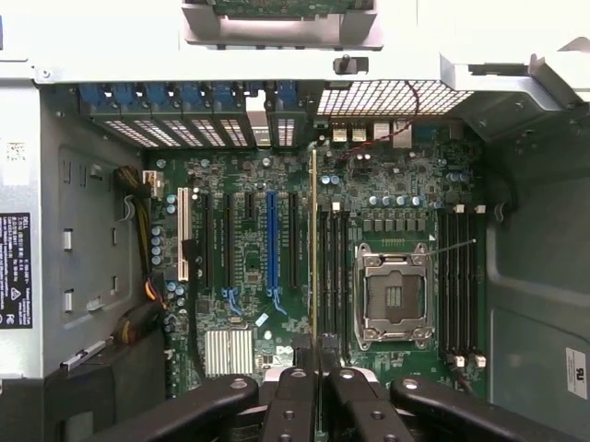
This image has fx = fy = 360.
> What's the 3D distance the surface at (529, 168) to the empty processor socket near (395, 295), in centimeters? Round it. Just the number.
16
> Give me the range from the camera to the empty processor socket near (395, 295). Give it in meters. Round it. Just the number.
0.35
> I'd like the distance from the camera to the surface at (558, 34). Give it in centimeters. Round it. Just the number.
37
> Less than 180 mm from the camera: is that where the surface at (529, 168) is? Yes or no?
No
